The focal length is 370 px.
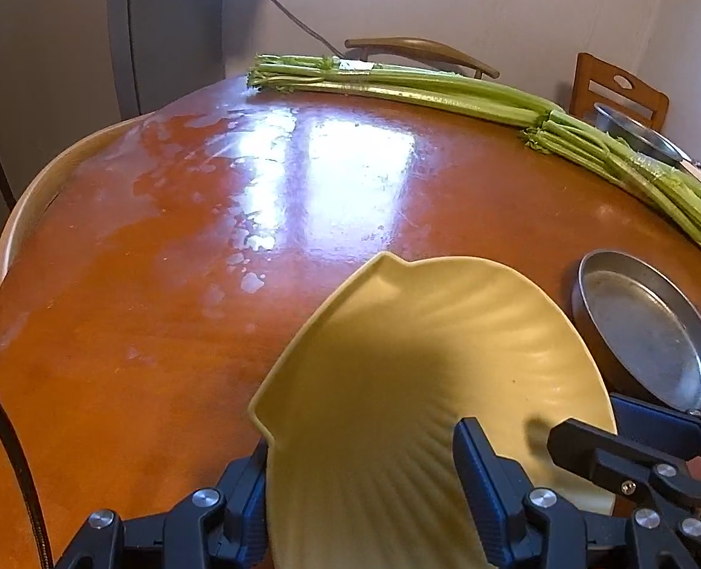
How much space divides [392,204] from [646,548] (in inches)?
9.71

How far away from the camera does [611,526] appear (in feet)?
0.181

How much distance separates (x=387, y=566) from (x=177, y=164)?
0.319m

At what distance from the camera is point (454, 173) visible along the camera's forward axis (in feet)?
1.010

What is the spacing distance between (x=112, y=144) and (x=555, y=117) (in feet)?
1.695

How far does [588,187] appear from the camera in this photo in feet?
1.130

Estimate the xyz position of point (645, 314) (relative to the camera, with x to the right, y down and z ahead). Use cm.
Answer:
(21.9, 1.5, 21.2)

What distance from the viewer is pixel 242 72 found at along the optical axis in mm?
1126

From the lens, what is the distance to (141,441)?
131 mm

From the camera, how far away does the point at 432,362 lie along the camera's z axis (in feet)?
0.452

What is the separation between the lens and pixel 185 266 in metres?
0.202

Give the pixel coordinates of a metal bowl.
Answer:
(638,135)

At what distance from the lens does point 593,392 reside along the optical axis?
5.14 inches

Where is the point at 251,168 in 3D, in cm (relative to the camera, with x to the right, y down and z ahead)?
(-8.0, -9.5, 28.3)

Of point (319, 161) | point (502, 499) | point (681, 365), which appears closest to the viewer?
point (502, 499)

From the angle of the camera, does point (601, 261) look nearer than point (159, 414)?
No

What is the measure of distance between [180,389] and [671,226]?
1.717ft

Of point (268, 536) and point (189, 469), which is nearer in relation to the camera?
point (268, 536)

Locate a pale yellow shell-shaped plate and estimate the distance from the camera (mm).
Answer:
(417, 452), 119 mm
